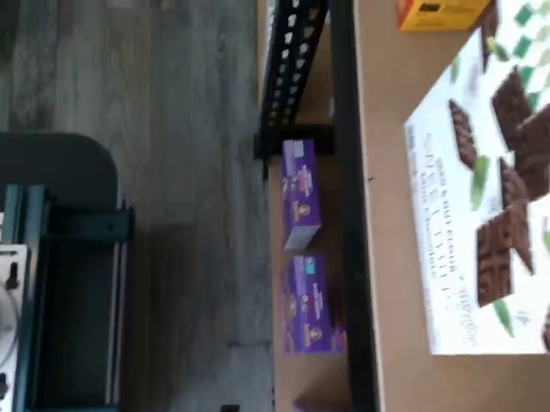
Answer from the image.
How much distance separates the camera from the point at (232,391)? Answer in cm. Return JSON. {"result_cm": 96.6}
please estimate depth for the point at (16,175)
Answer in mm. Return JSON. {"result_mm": 697}
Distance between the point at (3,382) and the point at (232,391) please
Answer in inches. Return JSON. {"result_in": 18.8}
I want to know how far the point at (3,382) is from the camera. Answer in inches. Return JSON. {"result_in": 22.1}
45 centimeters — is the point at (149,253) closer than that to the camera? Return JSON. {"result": false}
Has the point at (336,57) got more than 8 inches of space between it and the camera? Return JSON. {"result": true}
